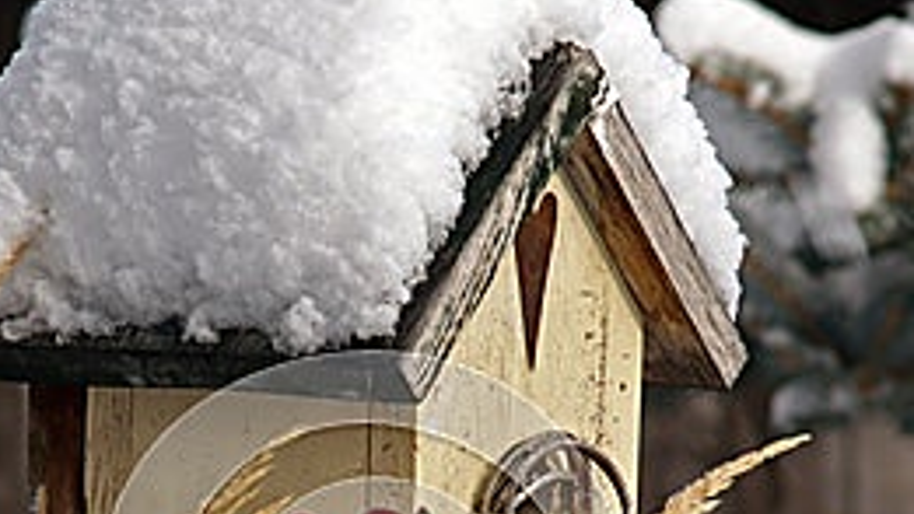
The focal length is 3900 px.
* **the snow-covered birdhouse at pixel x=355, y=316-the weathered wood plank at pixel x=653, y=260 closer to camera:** the snow-covered birdhouse
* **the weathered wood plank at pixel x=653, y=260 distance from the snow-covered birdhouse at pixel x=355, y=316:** 21.0 centimetres
